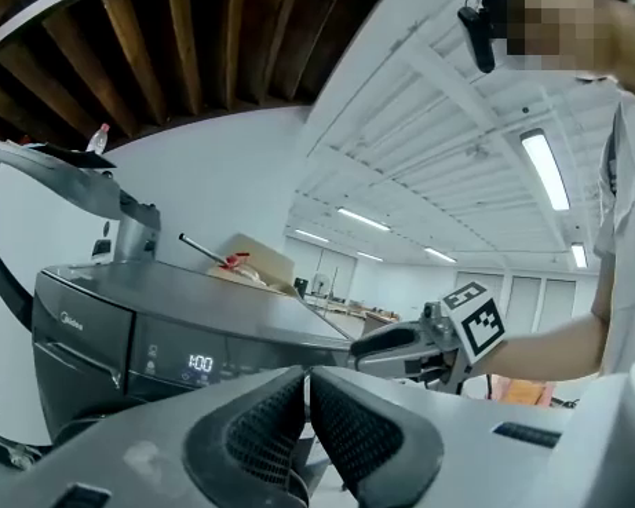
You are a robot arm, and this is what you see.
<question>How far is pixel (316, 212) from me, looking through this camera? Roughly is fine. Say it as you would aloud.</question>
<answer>Fifteen feet.</answer>
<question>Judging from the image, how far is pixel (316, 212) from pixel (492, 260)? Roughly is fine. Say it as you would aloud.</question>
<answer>Fourteen feet.</answer>
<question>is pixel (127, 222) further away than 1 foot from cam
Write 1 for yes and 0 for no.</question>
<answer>1</answer>
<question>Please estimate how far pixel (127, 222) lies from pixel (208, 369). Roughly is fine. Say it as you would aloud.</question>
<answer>Four feet.</answer>
